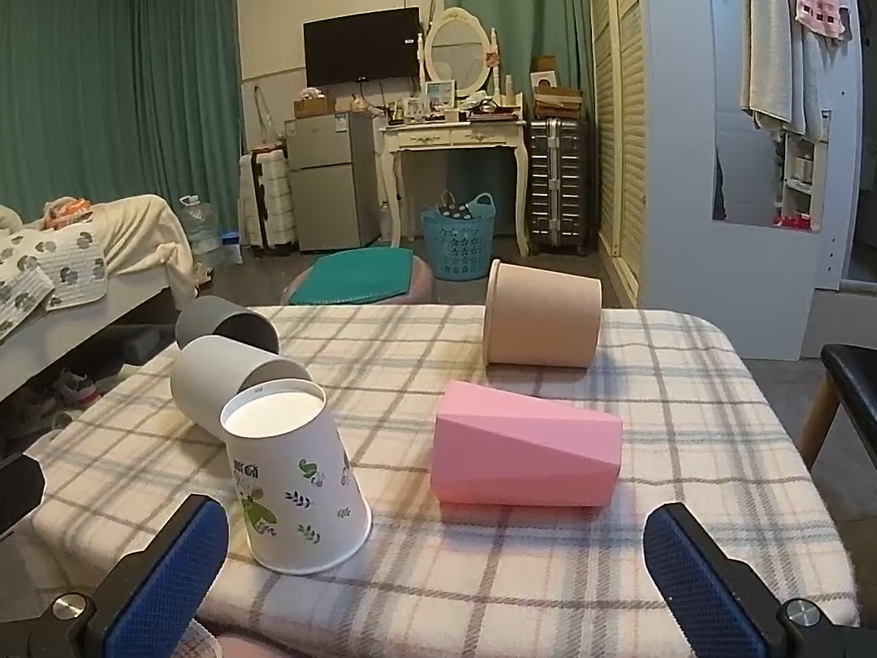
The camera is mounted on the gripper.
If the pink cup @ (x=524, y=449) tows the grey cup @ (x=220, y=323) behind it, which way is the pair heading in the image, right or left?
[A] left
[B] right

B

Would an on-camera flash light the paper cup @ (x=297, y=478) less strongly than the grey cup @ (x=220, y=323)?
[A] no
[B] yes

A

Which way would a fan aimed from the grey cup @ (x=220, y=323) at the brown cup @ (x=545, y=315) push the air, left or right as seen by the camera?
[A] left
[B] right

B

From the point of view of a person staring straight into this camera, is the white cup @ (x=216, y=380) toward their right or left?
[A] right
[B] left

A

